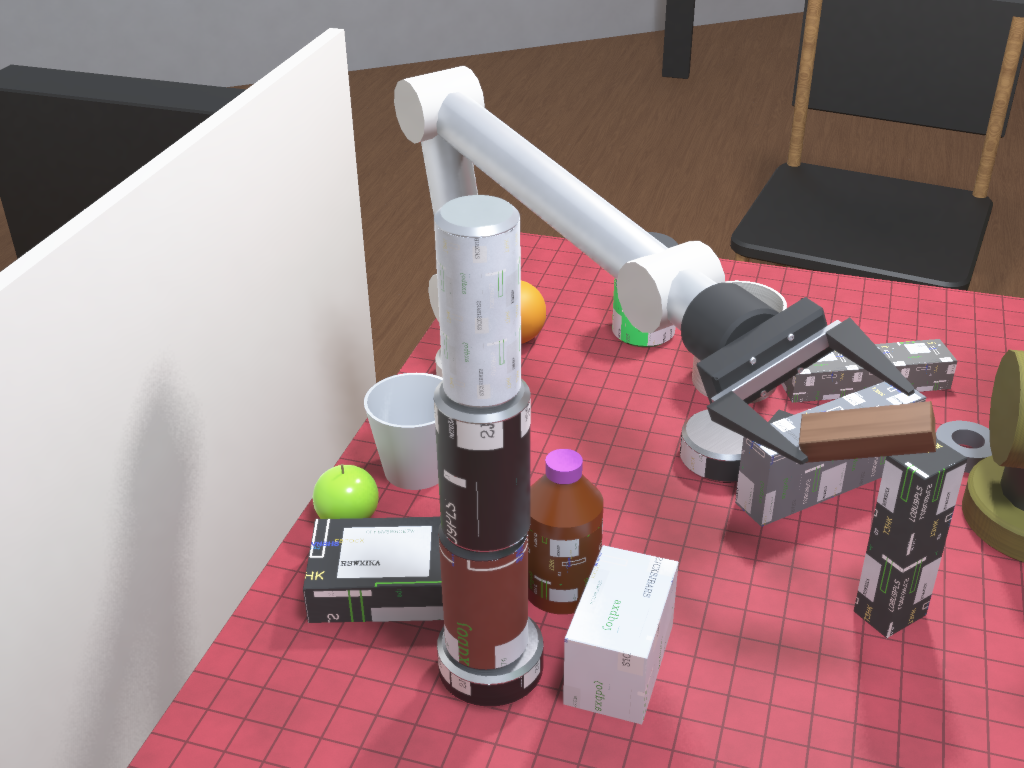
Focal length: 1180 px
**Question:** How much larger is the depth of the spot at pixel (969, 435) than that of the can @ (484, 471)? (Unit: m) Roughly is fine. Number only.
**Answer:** 0.4

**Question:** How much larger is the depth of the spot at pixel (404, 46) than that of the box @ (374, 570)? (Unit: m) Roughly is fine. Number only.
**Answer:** 3.4

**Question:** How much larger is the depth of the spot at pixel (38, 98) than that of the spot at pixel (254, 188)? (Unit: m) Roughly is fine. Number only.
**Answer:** 0.8

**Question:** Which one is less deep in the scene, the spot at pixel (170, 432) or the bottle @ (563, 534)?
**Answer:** bottle @ (563, 534)

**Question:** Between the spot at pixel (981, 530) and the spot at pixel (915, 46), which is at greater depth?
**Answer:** spot at pixel (915, 46)

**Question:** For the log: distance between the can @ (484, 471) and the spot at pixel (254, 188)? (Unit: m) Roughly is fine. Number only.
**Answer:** 0.7

